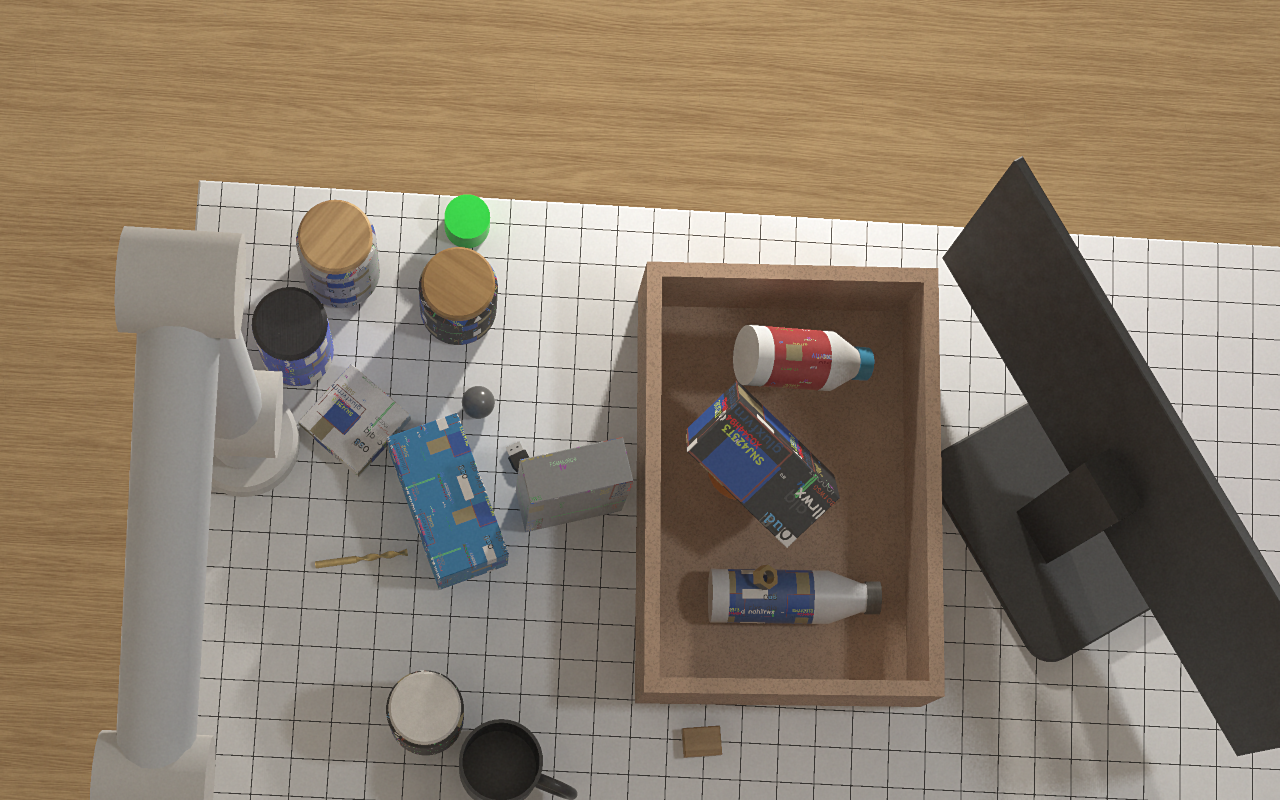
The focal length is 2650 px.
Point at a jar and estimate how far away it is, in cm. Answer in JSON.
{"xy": [338, 253], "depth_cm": 230.6}
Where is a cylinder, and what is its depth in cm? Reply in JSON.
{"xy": [467, 221], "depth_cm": 242.6}
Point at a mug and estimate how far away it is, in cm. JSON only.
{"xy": [505, 764], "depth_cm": 236.6}
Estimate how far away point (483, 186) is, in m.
3.39
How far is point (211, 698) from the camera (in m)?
2.36
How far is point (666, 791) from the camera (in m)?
2.38
